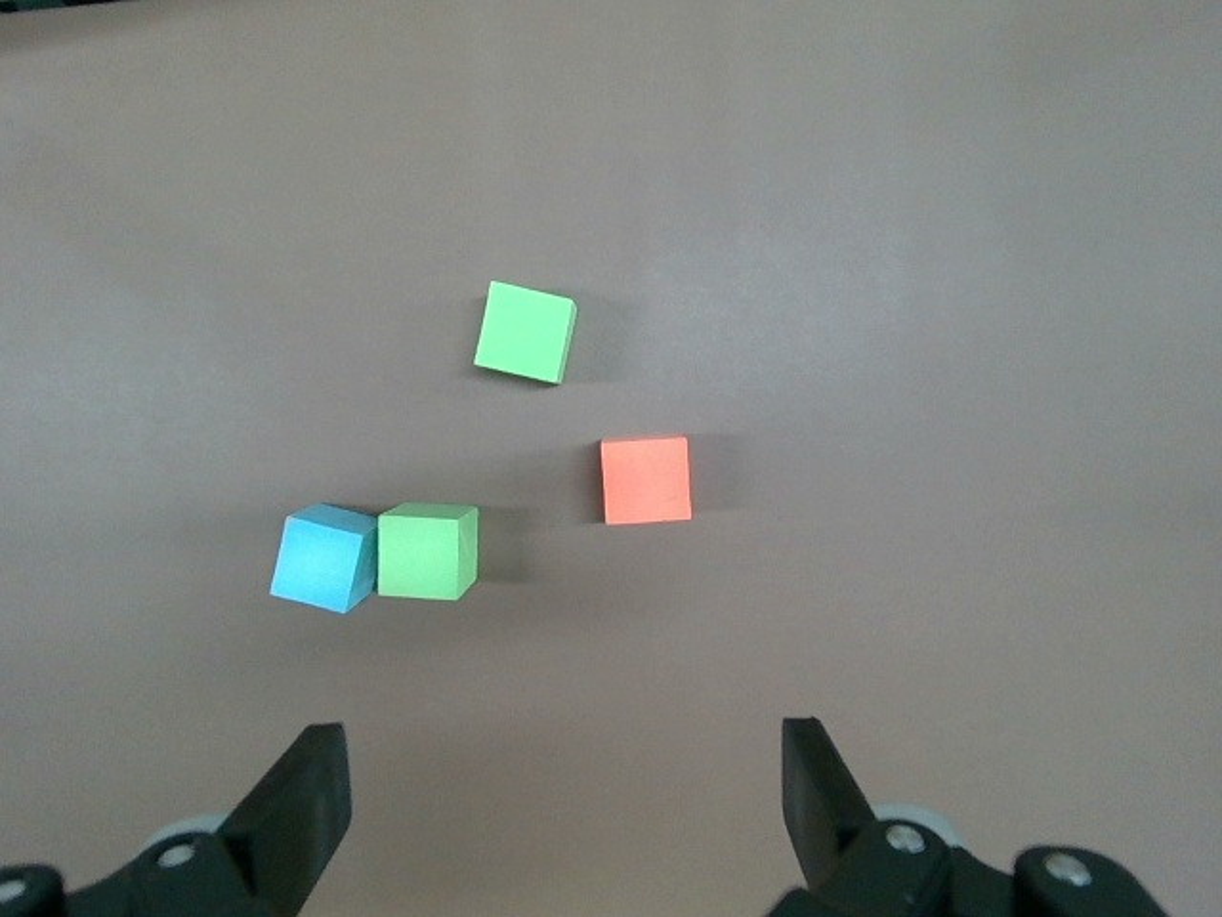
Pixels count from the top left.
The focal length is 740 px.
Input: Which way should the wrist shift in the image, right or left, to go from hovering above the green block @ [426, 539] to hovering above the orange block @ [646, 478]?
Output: Right.
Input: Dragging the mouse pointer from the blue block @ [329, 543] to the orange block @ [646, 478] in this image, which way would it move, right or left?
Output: Right.
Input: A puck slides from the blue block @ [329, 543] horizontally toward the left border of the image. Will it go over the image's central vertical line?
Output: No.
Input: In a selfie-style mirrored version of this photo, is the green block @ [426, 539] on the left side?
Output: No.
